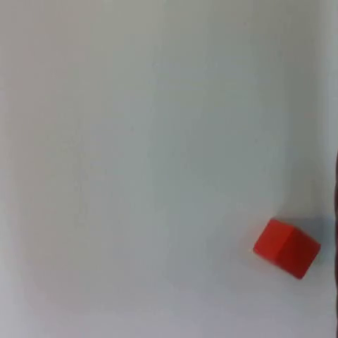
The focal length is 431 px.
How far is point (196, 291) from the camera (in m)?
0.308
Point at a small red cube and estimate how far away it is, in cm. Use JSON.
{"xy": [285, 248], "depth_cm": 30.3}
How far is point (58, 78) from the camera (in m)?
0.258
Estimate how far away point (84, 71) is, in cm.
26.4
